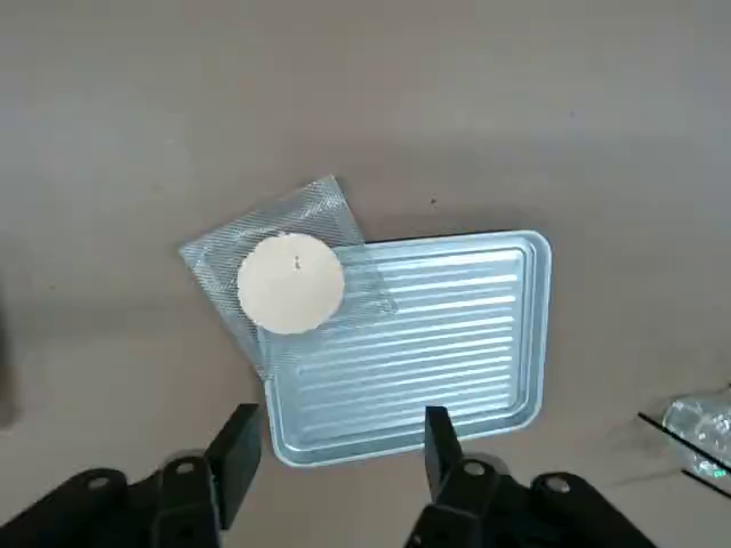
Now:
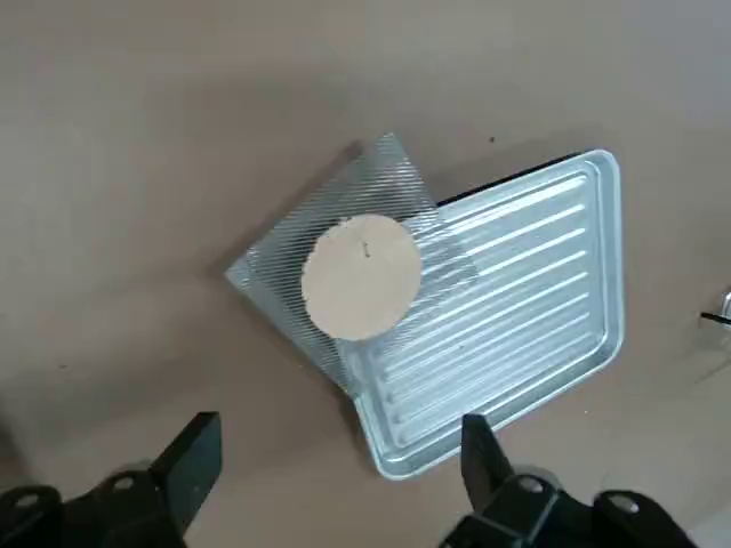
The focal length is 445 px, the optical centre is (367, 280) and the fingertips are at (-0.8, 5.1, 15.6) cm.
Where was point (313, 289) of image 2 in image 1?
[247, 282]
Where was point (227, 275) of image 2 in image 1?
[180, 252]
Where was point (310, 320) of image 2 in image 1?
[239, 304]
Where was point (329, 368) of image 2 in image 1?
[249, 349]
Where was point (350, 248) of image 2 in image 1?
[284, 257]
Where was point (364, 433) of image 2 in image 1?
[269, 414]
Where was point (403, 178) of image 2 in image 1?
[337, 213]
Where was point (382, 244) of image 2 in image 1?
[311, 262]
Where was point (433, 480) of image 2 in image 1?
[327, 475]
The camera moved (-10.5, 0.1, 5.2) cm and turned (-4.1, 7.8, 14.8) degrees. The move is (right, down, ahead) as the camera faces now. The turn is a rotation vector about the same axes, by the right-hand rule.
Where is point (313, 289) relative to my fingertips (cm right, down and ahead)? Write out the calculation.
Match in image 1: (247, 282)
Lens distortion: small
Corrected for the turn = (247, 282) rotated by (4.1, -7.8, -14.8) degrees = (180, 290)
Shift in x = 180 − 313 = -133 px
Pixels from centre = 180 − 367 = -187 px
Depth = (focal length × move right − pixels from centre × move ahead) ÷ shift = (445 × (-10.5) − (-187) × 5.2) ÷ (-133) = (-4672.5 − (-972.4)) ÷ (-133) = -3700.1 ÷ (-133) = 27.8 cm
Right of the camera = (x − centre x) × depth ÷ focal length = (313 − 367) × 27.8 ÷ 445 = -3.4 cm
Down from the camera = (y − centre y) × depth ÷ focal length = (289 − 280) × 27.8 ÷ 445 = 0.6 cm
Offset = (right, down, depth) − fingertips = (-3.4, 0.6, 27.8) − (-0.8, 5.1, 15.6) = (-2.6, -4.5, 12.2) cm
Would closing now pinch that exact spot? no
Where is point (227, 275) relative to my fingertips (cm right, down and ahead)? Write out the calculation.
Match in image 1: (180, 252)
Lens distortion: small
Corrected for the turn = (180, 252) rotated by (4.1, -7.8, -14.8) degrees = (98, 278)
Shift in x = 98 − 227 = -129 px
Pixels from centre = 98 − 367 = -269 px
Depth = (focal length × move right − pixels from centre × move ahead) ÷ shift = (445 × (-10.5) − (-269) × 5.2) ÷ (-129) = (-4672.5 − (-1398.8)) ÷ (-129) = -3273.7 ÷ (-129) = 25.4 cm
Right of the camera = (x − centre x) × depth ÷ focal length = (227 − 367) × 25.4 ÷ 445 = -8.0 cm
Down from the camera = (y − centre y) × depth ÷ focal length = (275 − 280) × 25.4 ÷ 445 = -0.3 cm
Offset = (right, down, depth) − fingertips = (-8.0, -0.3, 25.4) − (-0.8, 5.1, 15.6) = (-7.2, -5.4, 9.8) cm
Would closing now pinch that exact spot? no
